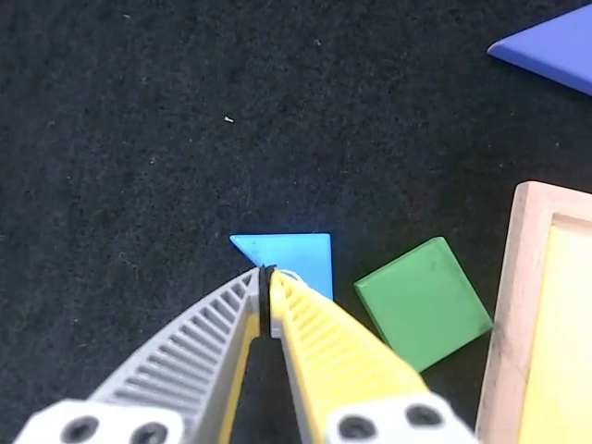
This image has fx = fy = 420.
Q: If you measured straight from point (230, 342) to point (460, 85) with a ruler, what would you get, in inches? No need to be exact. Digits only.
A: 5
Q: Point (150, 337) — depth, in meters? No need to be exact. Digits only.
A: 0.14
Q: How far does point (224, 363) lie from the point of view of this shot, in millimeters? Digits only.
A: 92
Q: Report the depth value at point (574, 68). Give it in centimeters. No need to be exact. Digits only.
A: 16
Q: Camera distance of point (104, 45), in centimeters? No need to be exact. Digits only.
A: 15
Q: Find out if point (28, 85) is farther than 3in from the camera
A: yes
